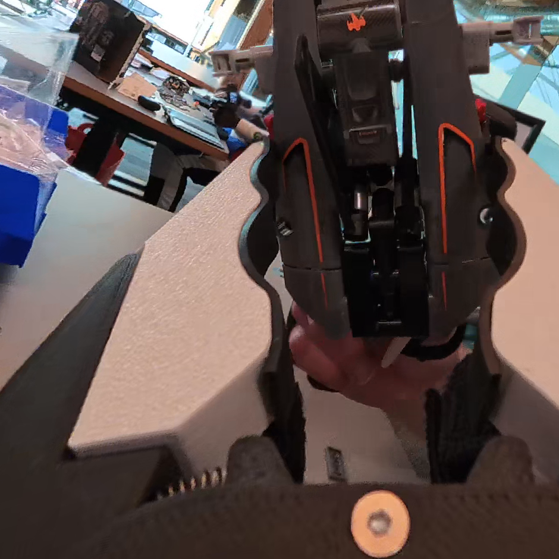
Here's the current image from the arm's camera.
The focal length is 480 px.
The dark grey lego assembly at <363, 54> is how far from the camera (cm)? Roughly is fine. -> About 12 cm.
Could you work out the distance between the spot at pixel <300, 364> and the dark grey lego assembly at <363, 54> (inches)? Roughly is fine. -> About 8 in.
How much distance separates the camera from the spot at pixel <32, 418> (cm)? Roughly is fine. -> About 8 cm.
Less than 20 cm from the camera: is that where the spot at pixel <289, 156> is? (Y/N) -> Y.
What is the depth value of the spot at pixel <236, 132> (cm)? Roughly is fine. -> About 208 cm.
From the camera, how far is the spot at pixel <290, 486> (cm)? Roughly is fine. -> About 6 cm.
